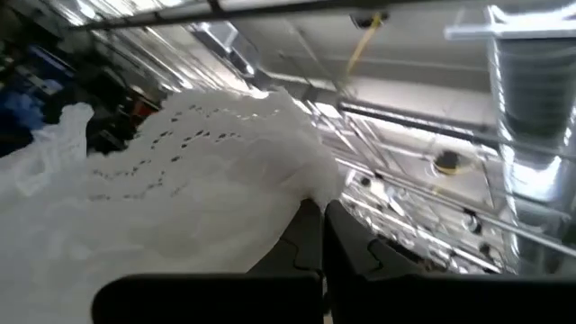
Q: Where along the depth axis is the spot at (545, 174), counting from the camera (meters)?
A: Looking through the camera, the spot at (545, 174) is about 1.85 m away.
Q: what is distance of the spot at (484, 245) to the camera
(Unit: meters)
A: The distance from the camera to the spot at (484, 245) is 3.61 m.
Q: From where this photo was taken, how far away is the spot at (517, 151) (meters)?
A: The picture puts the spot at (517, 151) at a depth of 1.79 m.
